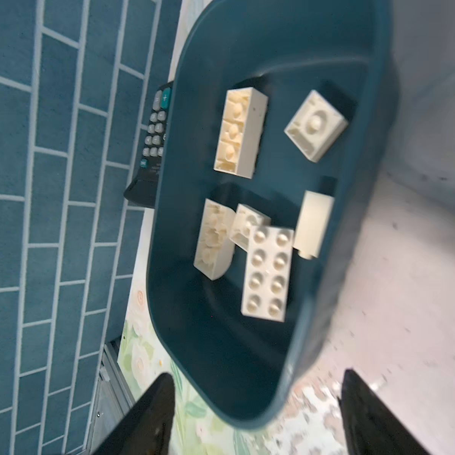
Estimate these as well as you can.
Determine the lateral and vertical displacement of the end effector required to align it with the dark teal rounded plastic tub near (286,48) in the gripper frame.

right 0.025 m / up 0.118 m

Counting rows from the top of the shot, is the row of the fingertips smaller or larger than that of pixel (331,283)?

larger

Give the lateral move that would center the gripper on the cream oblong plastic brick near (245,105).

left 0.005 m

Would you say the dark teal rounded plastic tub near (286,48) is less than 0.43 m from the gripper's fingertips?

yes

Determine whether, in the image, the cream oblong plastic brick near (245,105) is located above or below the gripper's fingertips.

above

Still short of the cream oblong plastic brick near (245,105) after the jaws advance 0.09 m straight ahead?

yes

